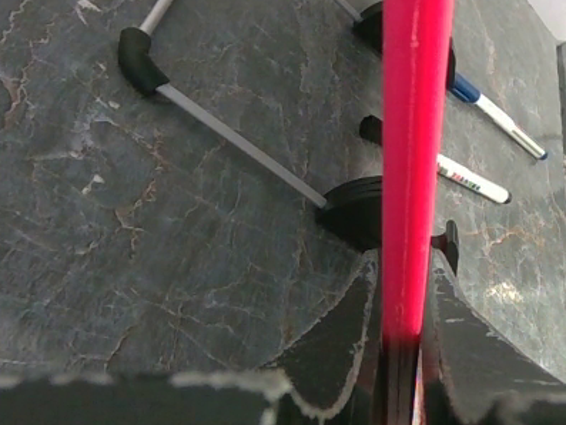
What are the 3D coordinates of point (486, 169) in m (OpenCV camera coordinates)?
(0.142, -0.030, 0.412)

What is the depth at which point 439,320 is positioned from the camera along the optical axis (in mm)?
89

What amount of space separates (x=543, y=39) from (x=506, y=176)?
1.189 feet

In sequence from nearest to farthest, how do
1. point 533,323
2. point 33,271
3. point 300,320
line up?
point 33,271
point 300,320
point 533,323

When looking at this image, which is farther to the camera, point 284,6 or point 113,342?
point 284,6

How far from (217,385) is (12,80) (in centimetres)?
19.3

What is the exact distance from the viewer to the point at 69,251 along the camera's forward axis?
7.55 inches

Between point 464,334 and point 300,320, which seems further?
point 300,320

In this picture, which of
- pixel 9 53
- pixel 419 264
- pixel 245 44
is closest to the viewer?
pixel 419 264

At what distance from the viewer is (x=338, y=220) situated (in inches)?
10.53

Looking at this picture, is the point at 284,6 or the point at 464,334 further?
the point at 284,6

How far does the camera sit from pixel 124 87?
0.758 ft

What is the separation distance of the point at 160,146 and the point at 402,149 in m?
0.18

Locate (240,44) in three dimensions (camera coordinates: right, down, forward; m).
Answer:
(-0.018, -0.076, 0.287)

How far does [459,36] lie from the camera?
1.619ft

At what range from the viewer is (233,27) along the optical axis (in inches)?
11.39

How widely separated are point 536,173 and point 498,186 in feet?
0.27

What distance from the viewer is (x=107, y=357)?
0.18 m

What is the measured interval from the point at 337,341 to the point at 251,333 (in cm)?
13.8

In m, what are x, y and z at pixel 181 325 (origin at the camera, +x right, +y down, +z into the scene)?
(-0.030, 0.035, 0.204)

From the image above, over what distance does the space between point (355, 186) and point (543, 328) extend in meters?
0.18

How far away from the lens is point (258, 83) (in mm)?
284

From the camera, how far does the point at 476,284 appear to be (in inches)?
13.13
